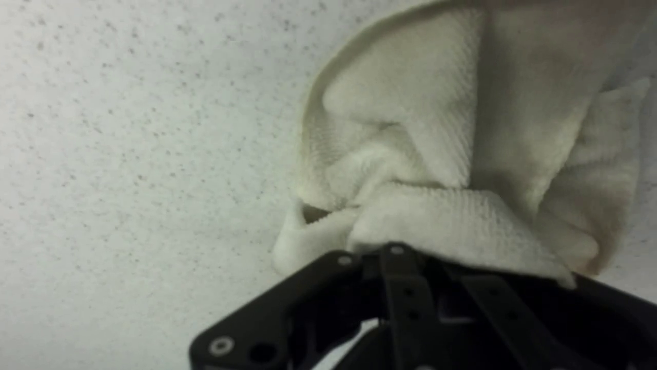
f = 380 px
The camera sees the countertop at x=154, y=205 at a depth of 20.0 cm.
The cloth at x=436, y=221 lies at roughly 13.2 cm from the camera.
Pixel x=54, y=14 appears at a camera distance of 14.3 cm.
